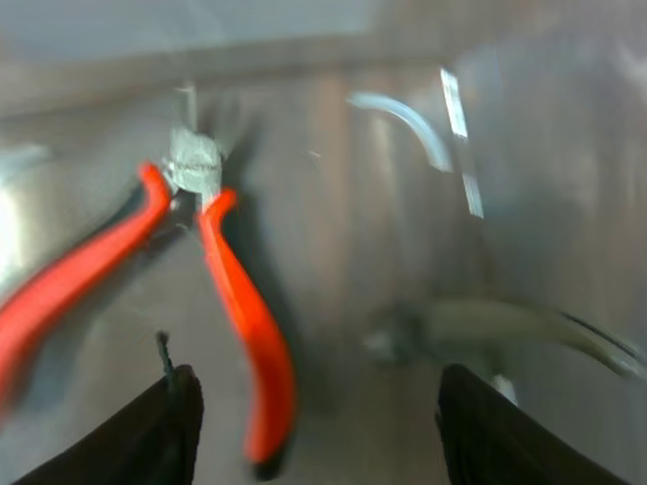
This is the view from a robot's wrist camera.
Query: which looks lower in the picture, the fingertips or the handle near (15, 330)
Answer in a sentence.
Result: The fingertips are lower in the picture.
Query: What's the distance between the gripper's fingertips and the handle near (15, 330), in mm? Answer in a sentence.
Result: Measured at the fingertips, my distance to the handle near (15, 330) is 82 mm.
